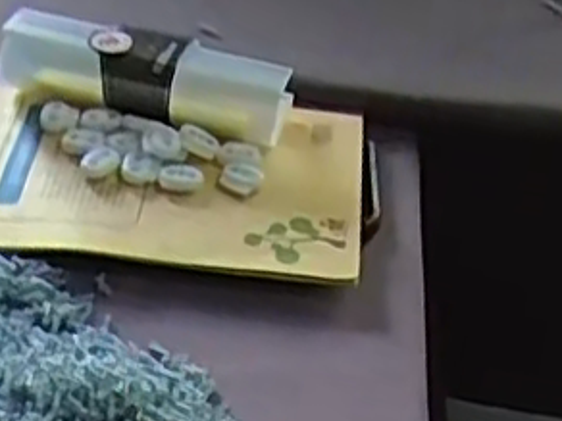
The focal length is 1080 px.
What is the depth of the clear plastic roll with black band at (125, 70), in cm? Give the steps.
Edges: (0, 40), (290, 108)
Real span ≈ 15.5 cm
Apparent span = sqrt((290 - 0)^2 + (108 - 40)^2) = 298 px
Depth = focal length * real span / apparent span = 1080 * 15.5 / 298 = 56.2 cm
